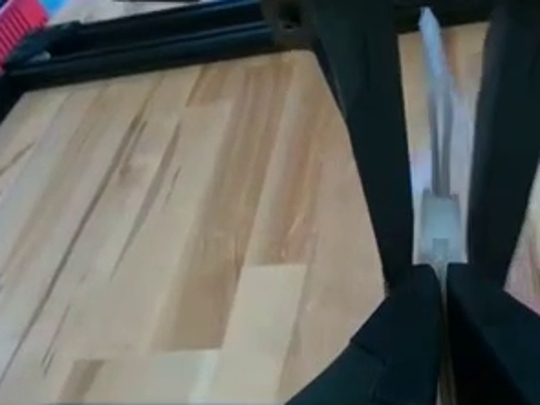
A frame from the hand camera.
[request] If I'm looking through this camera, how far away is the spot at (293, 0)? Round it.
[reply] 13 cm, roughly.
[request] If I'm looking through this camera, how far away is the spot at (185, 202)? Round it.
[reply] 42 cm, roughly.
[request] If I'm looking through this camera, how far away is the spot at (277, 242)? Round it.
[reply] 36 cm, roughly.
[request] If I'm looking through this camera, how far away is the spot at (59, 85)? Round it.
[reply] 59 cm, roughly.
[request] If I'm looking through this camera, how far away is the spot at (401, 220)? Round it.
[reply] 11 cm, roughly.
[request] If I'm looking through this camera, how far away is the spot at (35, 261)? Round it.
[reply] 42 cm, roughly.
